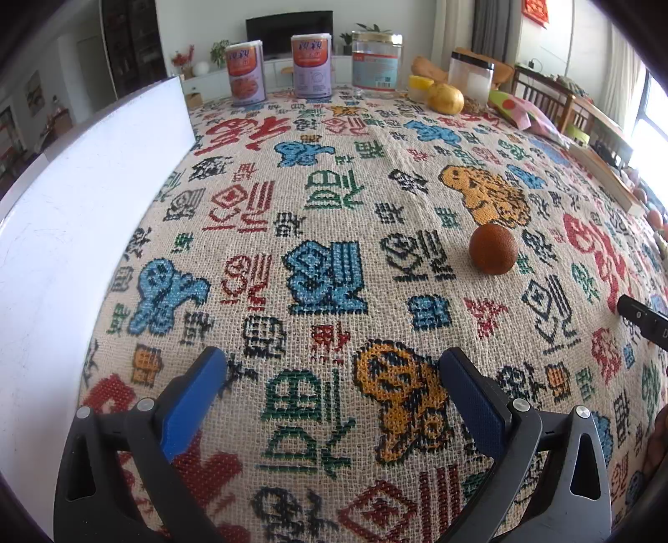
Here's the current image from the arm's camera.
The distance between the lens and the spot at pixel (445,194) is 0.187 metres.
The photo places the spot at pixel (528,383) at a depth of 0.097 metres.
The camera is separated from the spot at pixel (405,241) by 0.155 metres.
